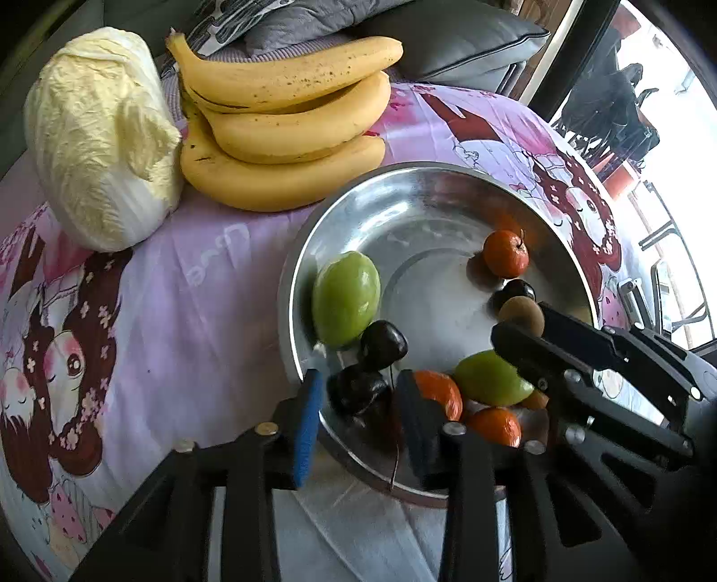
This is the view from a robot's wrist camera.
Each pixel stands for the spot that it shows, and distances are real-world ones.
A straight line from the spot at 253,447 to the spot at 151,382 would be 136 mm long.
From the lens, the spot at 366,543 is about 123 mm away.
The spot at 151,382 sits 143 mm from the camera.
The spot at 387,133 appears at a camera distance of 244 mm.
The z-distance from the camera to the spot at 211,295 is 167 mm.
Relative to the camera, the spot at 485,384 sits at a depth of 143 mm.
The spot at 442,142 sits 251 mm from the camera.
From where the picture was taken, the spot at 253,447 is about 65 mm away.
